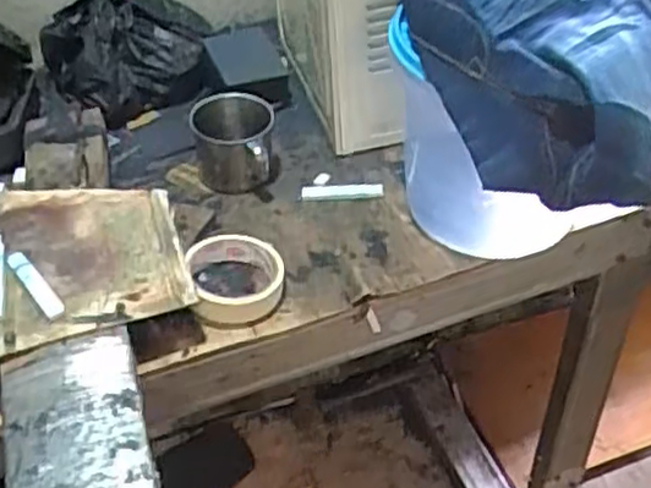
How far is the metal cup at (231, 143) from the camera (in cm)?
82.8
